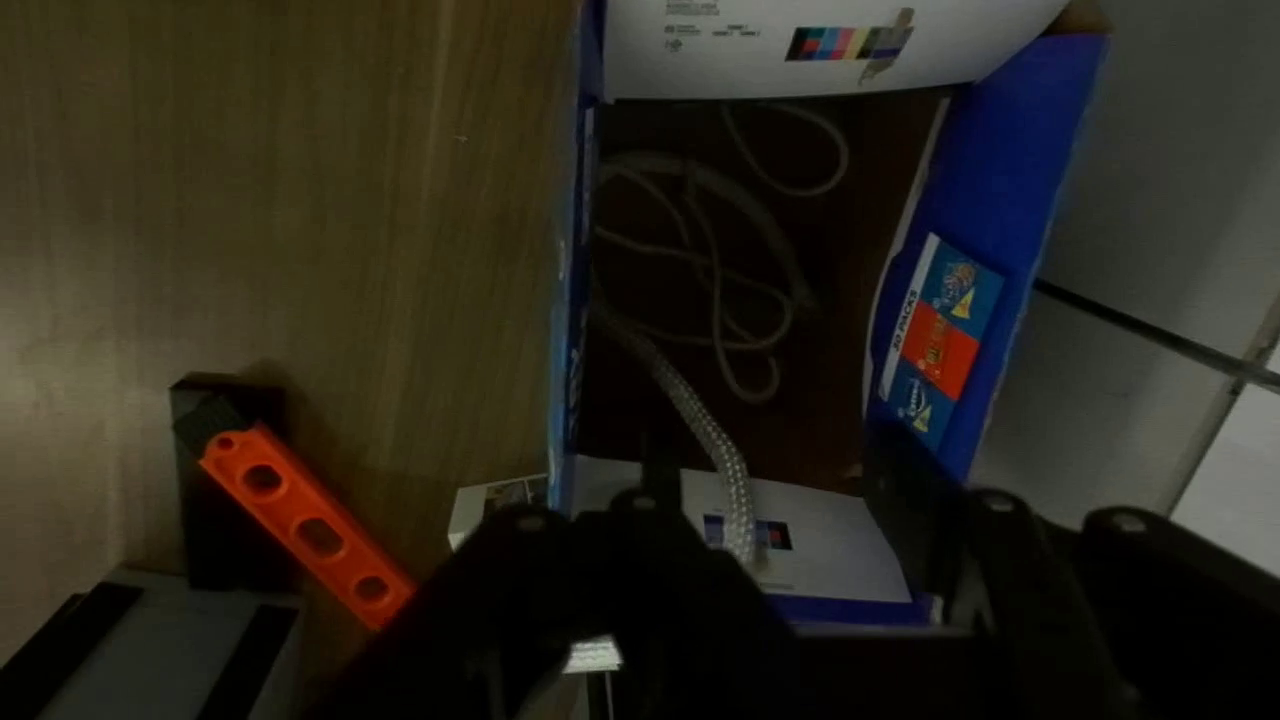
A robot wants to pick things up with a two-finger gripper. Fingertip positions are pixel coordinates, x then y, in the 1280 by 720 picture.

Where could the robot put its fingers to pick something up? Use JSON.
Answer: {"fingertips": [[251, 526], [352, 457]]}

